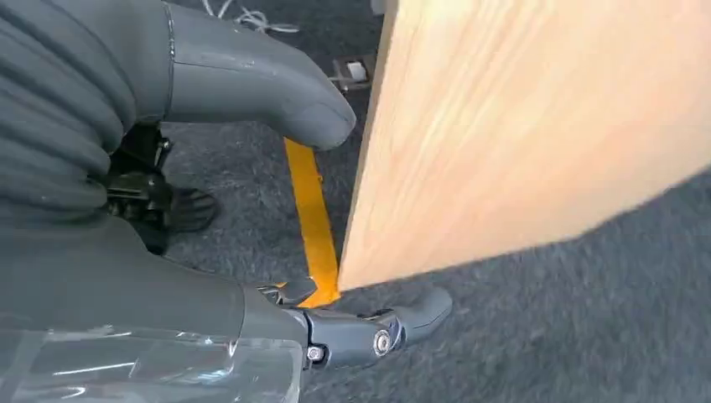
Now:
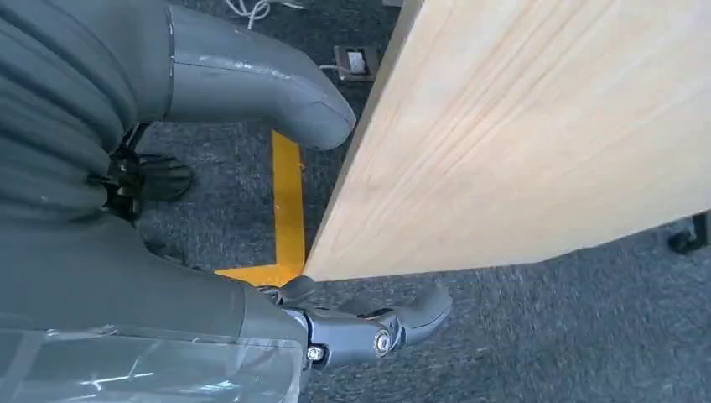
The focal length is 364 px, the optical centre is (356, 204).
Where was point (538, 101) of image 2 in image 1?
[551, 19]
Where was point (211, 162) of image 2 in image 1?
[232, 188]
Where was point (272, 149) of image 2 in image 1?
[289, 166]
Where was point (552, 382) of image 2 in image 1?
[618, 358]
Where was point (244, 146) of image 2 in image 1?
[261, 168]
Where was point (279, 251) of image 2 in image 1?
[311, 263]
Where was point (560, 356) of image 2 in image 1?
[621, 330]
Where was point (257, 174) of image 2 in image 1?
[278, 192]
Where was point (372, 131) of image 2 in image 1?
[388, 82]
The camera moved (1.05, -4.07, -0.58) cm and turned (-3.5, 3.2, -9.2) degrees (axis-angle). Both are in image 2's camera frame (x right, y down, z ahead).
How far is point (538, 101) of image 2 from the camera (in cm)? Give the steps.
Same point in image 1: (551, 19)
Lens distortion: small
With the camera's turn undone = (551, 19) rotated by (3.5, -3.2, 9.2) degrees = (560, 29)
Disparity in y = 29 - 101 = -72 px
Pixels from centre = 29 - 204 = -175 px
Depth = (focal length * move down - pixels from centre * move ahead) / disparity = (364 * (-4.07) - (-175) * (-0.58)) / (-72) = (-1481.48 - 101.5) / (-72) = -1582.98 / (-72) = 22.0 cm
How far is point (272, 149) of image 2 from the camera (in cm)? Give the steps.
Same point in image 1: (289, 166)
Lens distortion: small
With the camera's turn undone = (289, 166) rotated by (3.5, -3.2, 9.2) degrees = (276, 131)
Disparity in y = 131 - 149 = -18 px
Pixels from centre = 131 - 204 = -73 px
Depth = (focal length * move down - pixels from centre * move ahead) / disparity = (364 * (-4.07) - (-73) * (-0.58)) / (-18) = (-1481.48 - 42.34) / (-18) = -1523.82 / (-18) = 84.7 cm
